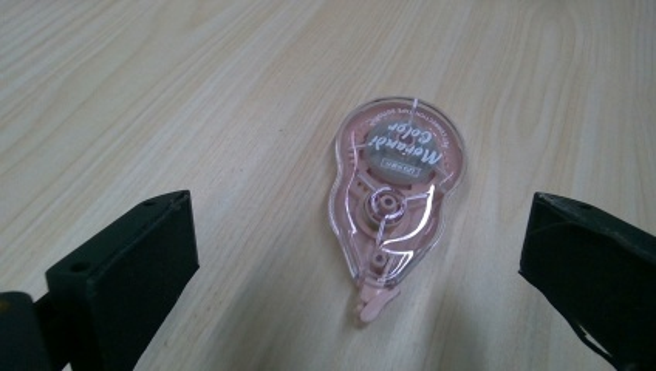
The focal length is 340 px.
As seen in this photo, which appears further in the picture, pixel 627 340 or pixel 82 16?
pixel 82 16

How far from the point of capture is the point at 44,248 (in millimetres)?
118

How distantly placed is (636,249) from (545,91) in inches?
5.44

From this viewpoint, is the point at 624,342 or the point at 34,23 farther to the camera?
the point at 34,23

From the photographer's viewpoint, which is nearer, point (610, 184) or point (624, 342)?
point (624, 342)

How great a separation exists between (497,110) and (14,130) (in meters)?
0.219

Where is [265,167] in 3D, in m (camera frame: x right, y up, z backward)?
(-0.026, 0.008, -0.140)

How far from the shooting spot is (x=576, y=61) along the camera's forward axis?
0.189 meters

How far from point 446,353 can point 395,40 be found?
157mm

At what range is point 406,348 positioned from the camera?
0.358 ft

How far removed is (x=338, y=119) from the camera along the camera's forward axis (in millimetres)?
156

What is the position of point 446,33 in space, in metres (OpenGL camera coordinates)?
(0.069, 0.089, -0.194)

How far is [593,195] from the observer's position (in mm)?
144

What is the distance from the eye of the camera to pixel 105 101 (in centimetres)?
15.3

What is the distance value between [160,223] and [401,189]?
0.086 m

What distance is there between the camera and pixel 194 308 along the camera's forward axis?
111 mm

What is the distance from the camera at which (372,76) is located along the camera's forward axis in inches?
6.77
